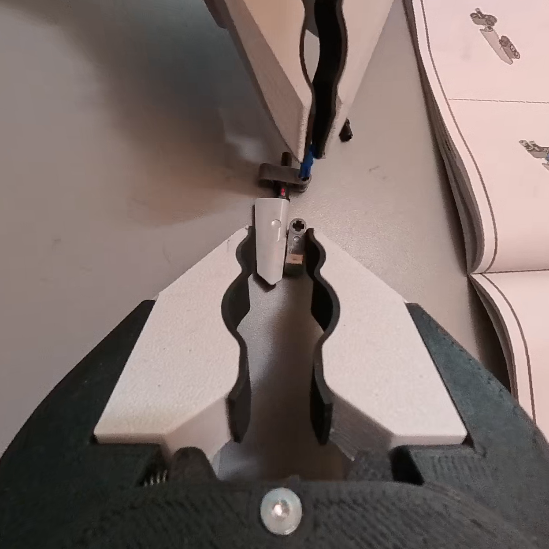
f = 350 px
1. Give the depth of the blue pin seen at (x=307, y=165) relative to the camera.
The blue pin seen at (x=307, y=165) sits 14.8cm from the camera.
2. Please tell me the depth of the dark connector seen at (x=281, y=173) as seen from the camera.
The dark connector seen at (x=281, y=173) lies at roughly 15.6cm from the camera.
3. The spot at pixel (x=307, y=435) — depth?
The camera sees the spot at pixel (x=307, y=435) at a depth of 13.8cm.
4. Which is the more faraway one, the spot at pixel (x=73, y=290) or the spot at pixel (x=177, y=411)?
Of the spot at pixel (x=73, y=290) and the spot at pixel (x=177, y=411), the camera is farther from the spot at pixel (x=73, y=290).
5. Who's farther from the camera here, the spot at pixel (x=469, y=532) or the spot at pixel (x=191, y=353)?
Given the spot at pixel (x=469, y=532) and the spot at pixel (x=191, y=353), the farther one from the lens is the spot at pixel (x=191, y=353).
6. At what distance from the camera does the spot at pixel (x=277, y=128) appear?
The distance from the camera to the spot at pixel (x=277, y=128) is 13.0cm.
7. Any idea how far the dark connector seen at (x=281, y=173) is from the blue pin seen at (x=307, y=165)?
Going straight from the dark connector seen at (x=281, y=173) to the blue pin seen at (x=307, y=165) covers 1.4cm.
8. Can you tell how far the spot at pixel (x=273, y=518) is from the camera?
The distance between the lens and the spot at pixel (x=273, y=518) is 5.5cm.
